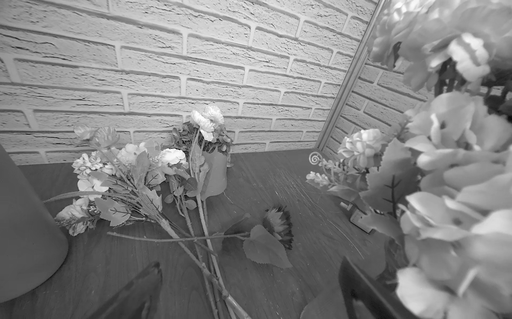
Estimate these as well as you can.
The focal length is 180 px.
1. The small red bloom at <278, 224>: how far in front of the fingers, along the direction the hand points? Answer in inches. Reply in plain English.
To be level with the small red bloom at <278, 224>, the gripper must still advance 7.8 inches.
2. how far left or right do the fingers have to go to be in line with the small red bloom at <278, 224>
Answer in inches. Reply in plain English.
To line the gripper up with the small red bloom at <278, 224>, it needs to move 2.0 inches to the right.
